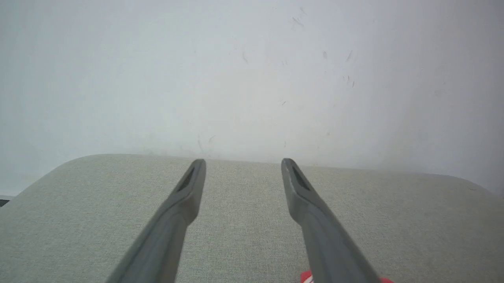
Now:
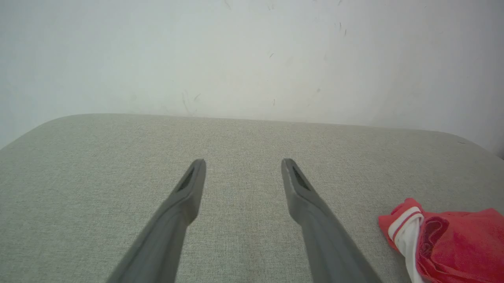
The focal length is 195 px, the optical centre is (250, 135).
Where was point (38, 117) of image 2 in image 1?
[56, 152]
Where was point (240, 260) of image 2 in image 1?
out of view
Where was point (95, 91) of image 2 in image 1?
[115, 130]
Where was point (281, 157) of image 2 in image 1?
hidden
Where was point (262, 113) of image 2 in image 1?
[273, 154]
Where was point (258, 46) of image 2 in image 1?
[272, 95]
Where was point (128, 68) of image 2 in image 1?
[149, 111]
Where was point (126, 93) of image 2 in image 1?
[144, 133]
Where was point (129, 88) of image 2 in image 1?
[148, 129]
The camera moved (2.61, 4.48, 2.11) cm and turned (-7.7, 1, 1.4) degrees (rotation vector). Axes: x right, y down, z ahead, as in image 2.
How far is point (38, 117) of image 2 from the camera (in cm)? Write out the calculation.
Same point in image 1: (56, 152)
Lens distortion: too large to triangulate
Depth by eye: about 59.7 cm
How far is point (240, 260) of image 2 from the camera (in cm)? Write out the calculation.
Same point in image 1: out of view, so can't triangulate
Depth by eye: about 18.2 cm
